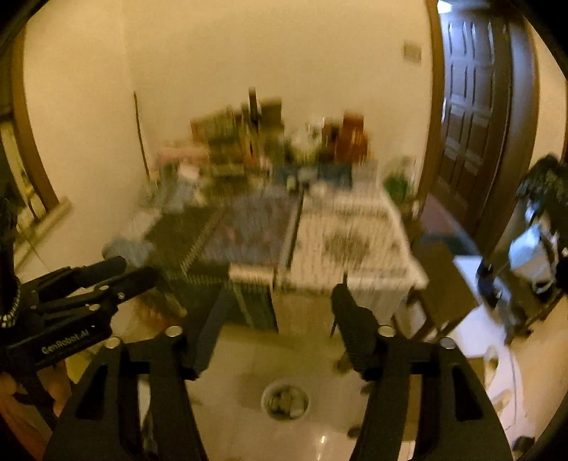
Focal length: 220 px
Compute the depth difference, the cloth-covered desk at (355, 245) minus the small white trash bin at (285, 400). Estimated -252 mm.
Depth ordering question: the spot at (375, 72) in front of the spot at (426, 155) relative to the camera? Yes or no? Yes
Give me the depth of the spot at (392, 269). Looks like 368 mm.
